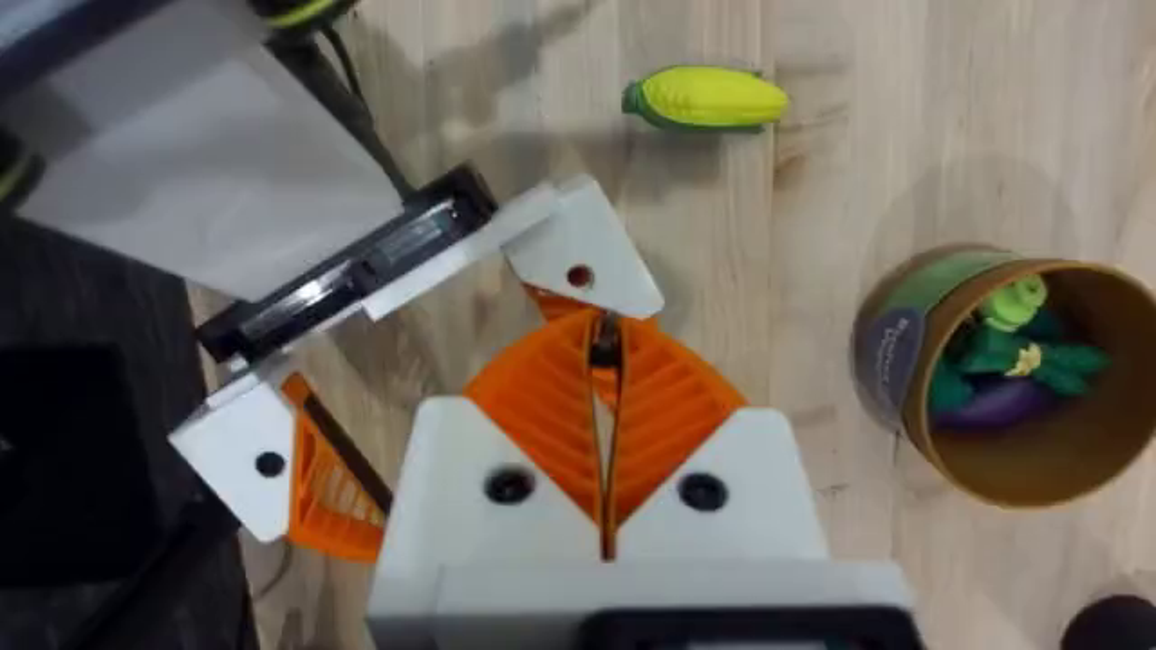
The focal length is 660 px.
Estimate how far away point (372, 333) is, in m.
0.408
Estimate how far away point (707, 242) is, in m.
0.409
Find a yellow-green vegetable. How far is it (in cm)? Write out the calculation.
Location: (692, 98)
Edge pixels: (624, 97), (786, 97)
Apparent size = 786 − 624 = 162 px
True size ≈ 9.1 cm
Depth = focal length × true size ÷ apparent size = 660 × 9.1 ÷ 162 = 37.1 cm
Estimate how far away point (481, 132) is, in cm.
38.3
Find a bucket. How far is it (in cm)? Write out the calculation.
Location: (1034, 463)
Edge pixels: (1004, 250), (1004, 506)
Apparent size = 506 − 250 = 256 px
True size ≈ 13.9 cm
Depth = focal length × true size ÷ apparent size = 660 × 13.9 ÷ 256 = 35.8 cm
